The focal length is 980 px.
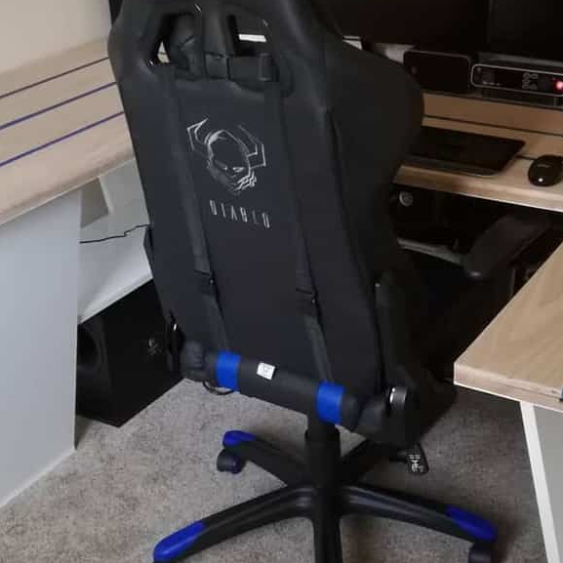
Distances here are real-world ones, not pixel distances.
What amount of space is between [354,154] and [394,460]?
1004 mm

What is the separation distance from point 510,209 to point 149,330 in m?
0.88

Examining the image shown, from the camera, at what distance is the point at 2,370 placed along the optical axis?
1931mm

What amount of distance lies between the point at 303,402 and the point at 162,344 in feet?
2.89

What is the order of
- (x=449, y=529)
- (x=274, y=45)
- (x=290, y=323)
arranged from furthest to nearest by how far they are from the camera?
(x=449, y=529), (x=290, y=323), (x=274, y=45)

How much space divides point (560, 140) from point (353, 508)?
810 mm

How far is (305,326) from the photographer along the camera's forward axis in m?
1.45

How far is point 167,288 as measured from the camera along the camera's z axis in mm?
1588

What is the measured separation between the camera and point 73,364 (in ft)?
6.95

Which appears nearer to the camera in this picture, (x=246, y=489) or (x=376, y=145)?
(x=376, y=145)

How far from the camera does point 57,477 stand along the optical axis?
2.15 meters

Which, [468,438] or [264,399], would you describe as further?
[468,438]

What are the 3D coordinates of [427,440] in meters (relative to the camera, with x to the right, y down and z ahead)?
(0.33, 0.36, 2.17)

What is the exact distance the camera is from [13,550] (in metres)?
1.97

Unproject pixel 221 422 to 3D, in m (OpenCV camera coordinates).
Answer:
(-0.14, 0.33, 2.29)

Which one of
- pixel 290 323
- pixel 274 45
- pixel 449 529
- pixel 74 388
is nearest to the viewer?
pixel 274 45

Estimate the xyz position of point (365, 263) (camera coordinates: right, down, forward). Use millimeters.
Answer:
(116, -24, 1346)

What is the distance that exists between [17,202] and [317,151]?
654 mm

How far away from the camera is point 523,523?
6.27 ft

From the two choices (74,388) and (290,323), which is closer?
(290,323)

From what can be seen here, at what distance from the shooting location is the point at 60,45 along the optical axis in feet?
8.21

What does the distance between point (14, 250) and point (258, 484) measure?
70cm

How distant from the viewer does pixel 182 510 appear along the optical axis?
6.65 feet
